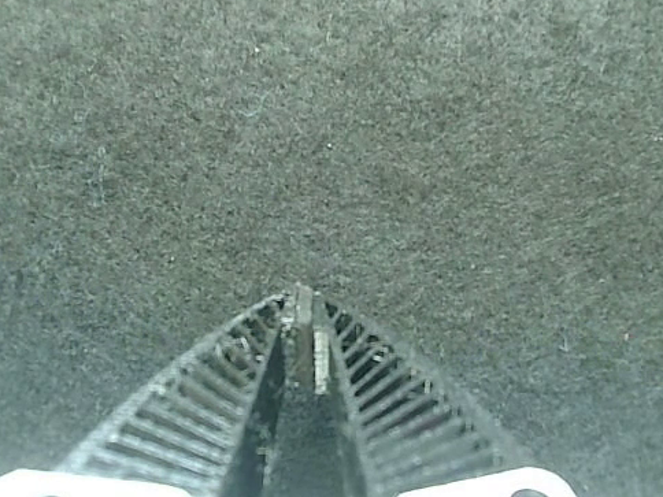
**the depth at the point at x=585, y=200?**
approximately 143 mm

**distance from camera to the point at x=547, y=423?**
approximately 141 mm

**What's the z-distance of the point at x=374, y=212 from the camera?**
approximately 148 mm

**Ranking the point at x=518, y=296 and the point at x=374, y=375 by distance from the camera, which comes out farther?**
the point at x=518, y=296

